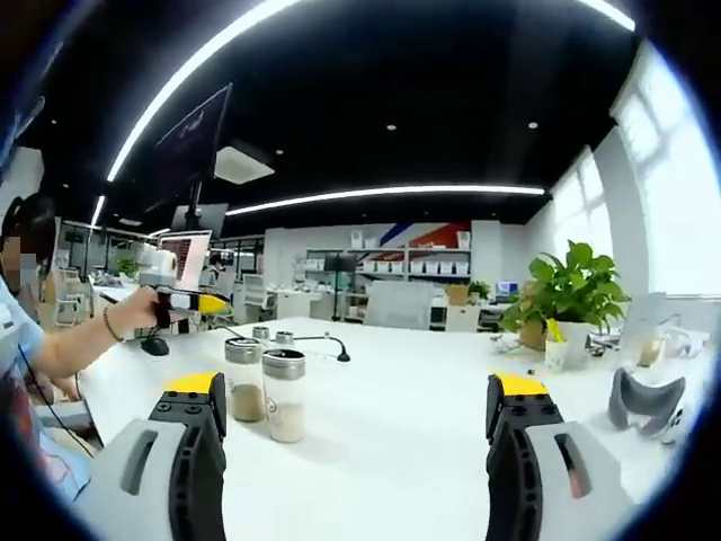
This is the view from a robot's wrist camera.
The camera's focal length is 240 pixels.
in the picture how much farther away the spot at [310, 260] is than the spot at [193, 284]
Answer in m. Leave out the unit. -> 4.99
How far into the scene is the spot at [198, 225], counting from the camera? Answer in m. Leave out the unit. -> 1.72
For this image, determine the depth of the spot at [394, 436]. Answer in m. Leave out the unit. -> 0.27
how about the spot at [276, 263], is it farther than 4m from the camera
Yes or no? -> yes
Tell me the distance between the camera and the spot at [196, 362]. Answer in m. Leave out the unit. -> 0.44
